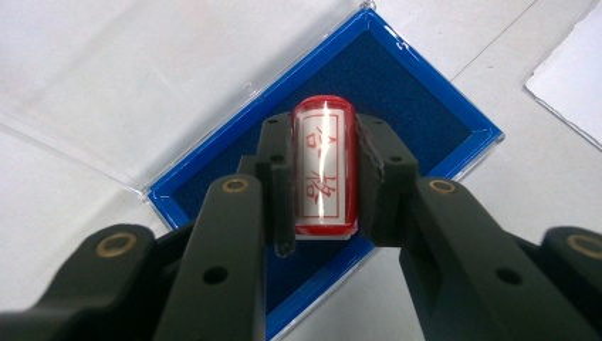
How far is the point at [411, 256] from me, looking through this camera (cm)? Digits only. 8.1
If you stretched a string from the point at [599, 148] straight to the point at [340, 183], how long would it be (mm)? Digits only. 127
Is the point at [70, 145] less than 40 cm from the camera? yes
